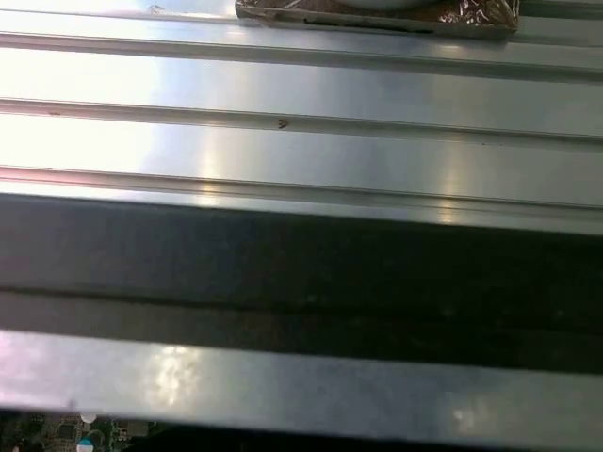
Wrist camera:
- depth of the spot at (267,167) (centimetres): 21.0
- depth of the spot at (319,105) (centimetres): 21.2
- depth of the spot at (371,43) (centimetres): 21.5
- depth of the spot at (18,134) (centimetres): 21.1
